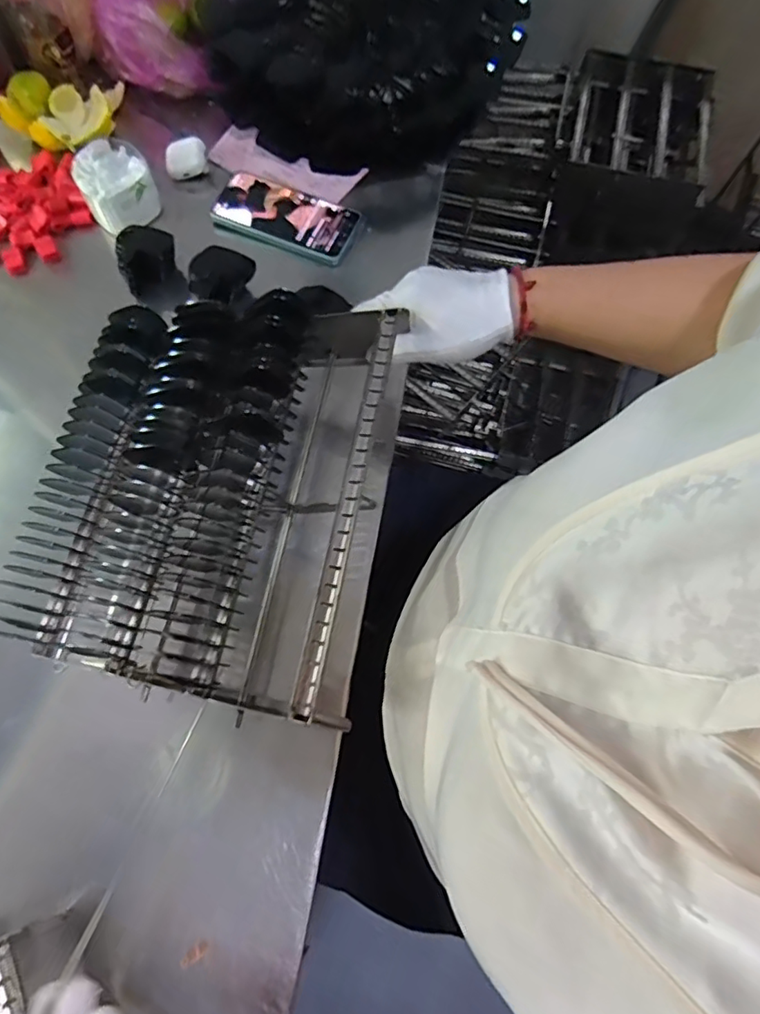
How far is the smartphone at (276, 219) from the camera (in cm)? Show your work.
Edge pixels: (218, 195), (350, 242)
True size parallel to the image plane ≈ 15.9 cm
Size in the image = √((350 − 218)² + (242 − 195)²) = 140 px
Focal length ≈ 560 px
Distance from the camera = focal length × true size / size in the image = 560 × 15.9 / 140 = 63.6 cm
